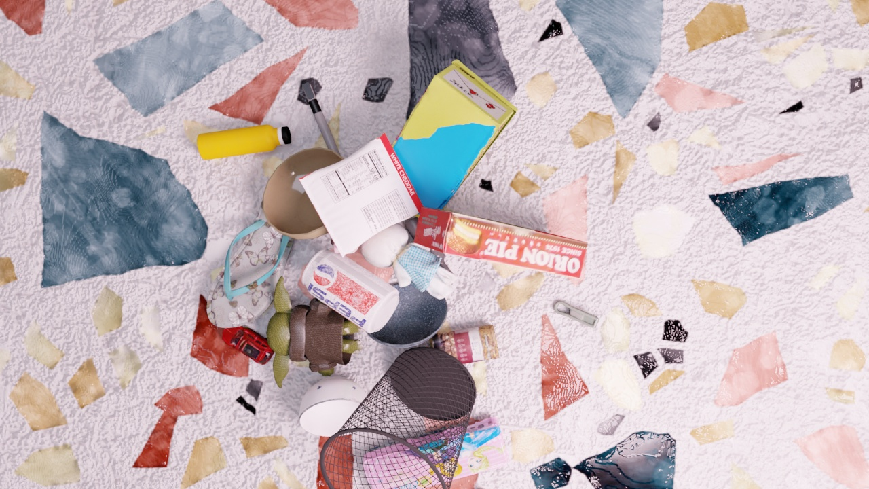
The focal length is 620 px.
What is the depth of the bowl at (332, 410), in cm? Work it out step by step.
Edge pixels: (348, 379), (306, 431)
True size across the view ≈ 10.7 cm
Apparent size = √((348 − 306)² + (431 − 379)²) = 67 px
Depth = focal length × true size / apparent size = 620 × 10.7 / 67 = 99.0 cm
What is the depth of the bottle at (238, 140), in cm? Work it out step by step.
Edge pixels: (197, 148), (291, 134)
True size across the view ≈ 15.4 cm
Apparent size = √((291 − 197)² + (148 − 134)²) = 95 px
Depth = focal length × true size / apparent size = 620 × 15.4 / 95 = 100.5 cm
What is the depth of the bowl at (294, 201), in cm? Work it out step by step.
Edge pixels: (314, 147), (295, 239)
True size across the view ≈ 14.7 cm
Apparent size = √((314 − 295)² + (239 − 147)²) = 94 px
Depth = focal length × true size / apparent size = 620 × 14.7 / 94 = 97.0 cm
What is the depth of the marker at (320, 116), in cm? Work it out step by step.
Edge pixels: (307, 78), (333, 152)
True size across the view ≈ 12.8 cm
Apparent size = √((333 − 307)² + (152 − 78)²) = 78 px
Depth = focal length × true size / apparent size = 620 × 12.8 / 78 = 101.7 cm
